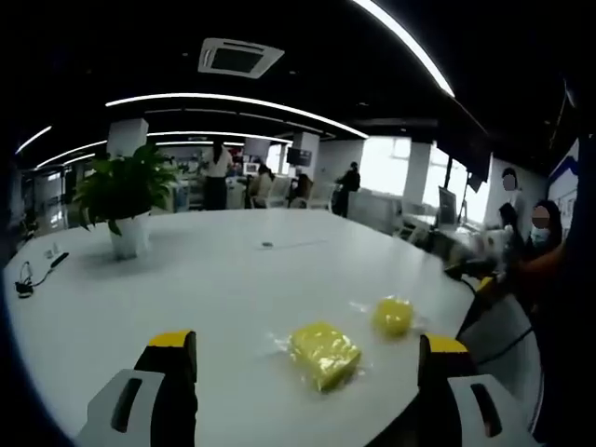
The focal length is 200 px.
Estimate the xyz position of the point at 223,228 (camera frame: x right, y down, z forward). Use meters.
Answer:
(-0.343, -0.052, 0.757)

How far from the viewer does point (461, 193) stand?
3064 millimetres

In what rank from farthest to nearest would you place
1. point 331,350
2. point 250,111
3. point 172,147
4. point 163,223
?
1. point 172,147
2. point 250,111
3. point 163,223
4. point 331,350

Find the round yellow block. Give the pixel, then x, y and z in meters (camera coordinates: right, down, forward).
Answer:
(394,316), at (0.157, 0.136, 0.317)

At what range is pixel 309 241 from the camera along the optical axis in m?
0.751

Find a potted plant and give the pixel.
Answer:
(123, 200)

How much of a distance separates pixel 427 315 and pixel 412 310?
0.101 m

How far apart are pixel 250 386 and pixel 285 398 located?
4.6 cm

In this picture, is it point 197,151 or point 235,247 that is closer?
point 235,247

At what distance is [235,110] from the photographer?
150.82 inches

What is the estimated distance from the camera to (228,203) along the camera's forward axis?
9.852 feet

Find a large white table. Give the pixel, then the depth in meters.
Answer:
(186, 279), 0.386 meters

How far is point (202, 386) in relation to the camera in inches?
6.88

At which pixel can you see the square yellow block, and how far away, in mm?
(323, 353), 230 mm

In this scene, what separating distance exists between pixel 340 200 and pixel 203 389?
12.840 feet

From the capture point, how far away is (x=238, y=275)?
1.484ft

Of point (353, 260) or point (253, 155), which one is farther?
point (253, 155)

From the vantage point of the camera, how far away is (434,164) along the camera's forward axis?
3.657m

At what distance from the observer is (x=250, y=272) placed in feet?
1.555

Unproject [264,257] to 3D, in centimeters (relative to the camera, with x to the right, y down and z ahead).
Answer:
(-12.6, 4.7, 56.8)

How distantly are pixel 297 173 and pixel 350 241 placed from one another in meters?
3.147
